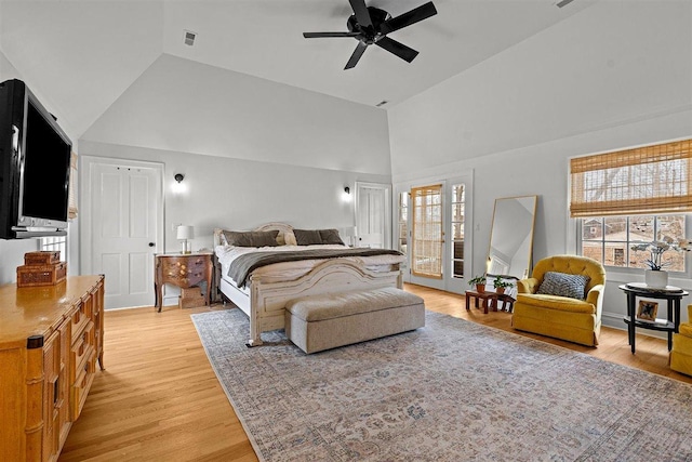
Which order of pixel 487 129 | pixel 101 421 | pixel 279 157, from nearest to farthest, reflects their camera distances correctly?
pixel 101 421, pixel 487 129, pixel 279 157

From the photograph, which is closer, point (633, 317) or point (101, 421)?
point (101, 421)

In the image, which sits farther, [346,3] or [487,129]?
[487,129]

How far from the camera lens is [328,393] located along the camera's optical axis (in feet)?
7.44

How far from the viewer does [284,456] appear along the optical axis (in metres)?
1.66

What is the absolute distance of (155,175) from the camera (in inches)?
189

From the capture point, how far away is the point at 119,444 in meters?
1.75

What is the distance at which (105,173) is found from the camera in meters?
4.47

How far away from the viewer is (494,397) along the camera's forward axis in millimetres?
2215

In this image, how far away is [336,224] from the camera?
21.3ft

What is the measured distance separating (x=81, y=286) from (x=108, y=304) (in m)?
3.04

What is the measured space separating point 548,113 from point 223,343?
15.4 ft

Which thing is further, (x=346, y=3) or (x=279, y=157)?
(x=279, y=157)

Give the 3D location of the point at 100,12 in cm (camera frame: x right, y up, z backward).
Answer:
(-185, 164, -242)

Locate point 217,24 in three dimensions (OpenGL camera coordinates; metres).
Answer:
(-1.29, 2.07, -3.23)

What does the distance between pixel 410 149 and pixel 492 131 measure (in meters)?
1.69

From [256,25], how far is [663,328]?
4.76m

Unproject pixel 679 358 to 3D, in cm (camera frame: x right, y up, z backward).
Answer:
(267, -102, -257)

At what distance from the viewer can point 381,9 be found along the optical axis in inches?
120

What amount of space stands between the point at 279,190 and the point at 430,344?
3.82m

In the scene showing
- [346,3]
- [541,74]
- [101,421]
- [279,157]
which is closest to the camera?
[101,421]

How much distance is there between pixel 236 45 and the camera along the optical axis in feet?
11.8

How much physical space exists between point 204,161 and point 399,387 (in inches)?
175
